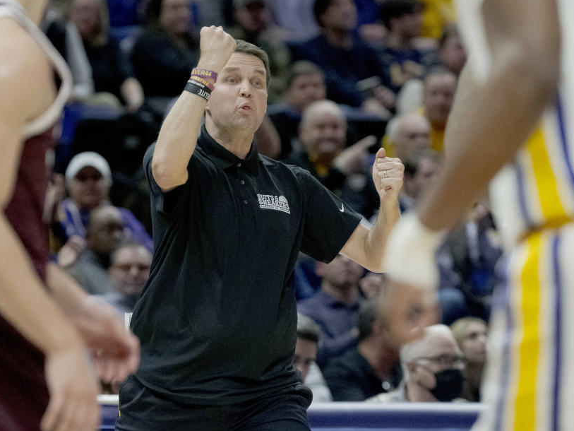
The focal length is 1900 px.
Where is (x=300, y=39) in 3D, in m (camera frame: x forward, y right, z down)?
(19.46, 0.14, -1.81)

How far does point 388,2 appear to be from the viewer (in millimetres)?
20352

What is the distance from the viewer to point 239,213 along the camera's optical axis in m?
7.09

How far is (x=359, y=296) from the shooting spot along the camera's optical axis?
13.0 metres

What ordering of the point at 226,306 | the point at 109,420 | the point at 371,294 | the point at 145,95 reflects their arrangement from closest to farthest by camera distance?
the point at 226,306
the point at 109,420
the point at 371,294
the point at 145,95

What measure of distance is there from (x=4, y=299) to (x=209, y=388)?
3.26 m

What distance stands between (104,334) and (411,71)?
15.0 metres

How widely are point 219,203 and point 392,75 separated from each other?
12375 millimetres

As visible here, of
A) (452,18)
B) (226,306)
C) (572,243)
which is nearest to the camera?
(572,243)

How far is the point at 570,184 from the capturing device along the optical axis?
10.8ft

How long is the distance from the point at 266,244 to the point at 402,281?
3459 mm

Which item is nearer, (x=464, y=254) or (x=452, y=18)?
(x=464, y=254)

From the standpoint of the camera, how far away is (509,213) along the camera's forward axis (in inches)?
139

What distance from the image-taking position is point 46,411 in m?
4.01

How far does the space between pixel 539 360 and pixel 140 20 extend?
52.3 feet

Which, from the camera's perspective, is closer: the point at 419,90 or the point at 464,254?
the point at 464,254

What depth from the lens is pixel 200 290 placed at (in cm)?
681

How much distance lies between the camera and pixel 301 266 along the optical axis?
1348 cm

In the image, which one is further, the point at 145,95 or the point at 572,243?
the point at 145,95

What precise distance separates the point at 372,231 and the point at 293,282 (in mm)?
433

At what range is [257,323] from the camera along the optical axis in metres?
6.80

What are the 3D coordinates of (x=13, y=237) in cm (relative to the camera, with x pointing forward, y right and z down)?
(350, -51, 4)

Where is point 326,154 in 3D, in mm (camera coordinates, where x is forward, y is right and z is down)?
(14947, 311, -481)
